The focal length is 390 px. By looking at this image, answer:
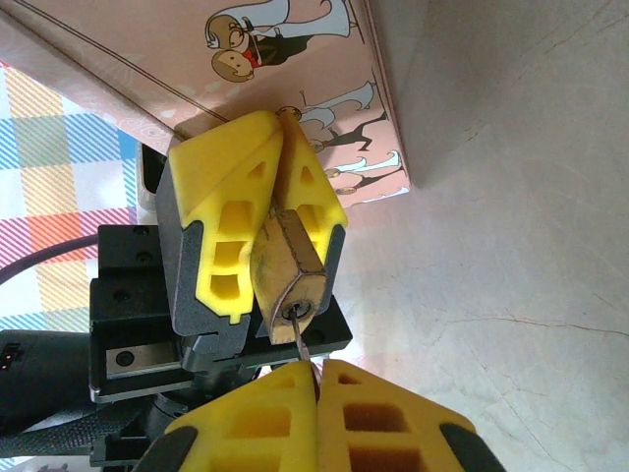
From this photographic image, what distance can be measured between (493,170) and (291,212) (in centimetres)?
9.5

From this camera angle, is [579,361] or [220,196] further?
[579,361]

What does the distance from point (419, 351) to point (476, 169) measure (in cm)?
14.3

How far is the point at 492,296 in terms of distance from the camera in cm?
16.9

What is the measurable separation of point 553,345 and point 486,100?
3.85 inches

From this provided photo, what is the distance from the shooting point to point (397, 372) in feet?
1.042

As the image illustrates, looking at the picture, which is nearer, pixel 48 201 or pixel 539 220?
pixel 539 220

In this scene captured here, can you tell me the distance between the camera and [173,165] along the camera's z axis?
11.8 cm

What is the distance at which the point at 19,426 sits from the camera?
0.171 m

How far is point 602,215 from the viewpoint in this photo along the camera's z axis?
110mm

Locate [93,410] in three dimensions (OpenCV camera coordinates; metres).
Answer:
(-0.103, 0.082, 0.182)

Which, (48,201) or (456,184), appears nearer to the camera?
(456,184)

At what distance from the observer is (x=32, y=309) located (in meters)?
0.707

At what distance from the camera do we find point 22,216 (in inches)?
27.29

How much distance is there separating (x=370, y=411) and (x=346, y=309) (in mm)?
436

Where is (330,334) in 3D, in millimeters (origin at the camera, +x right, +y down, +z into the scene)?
(9, 41, 161)

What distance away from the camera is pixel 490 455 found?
0.056 metres

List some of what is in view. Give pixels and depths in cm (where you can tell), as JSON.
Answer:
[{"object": "small brass padlock", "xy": [286, 266], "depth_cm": 10.3}, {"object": "key", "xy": [302, 348]}]
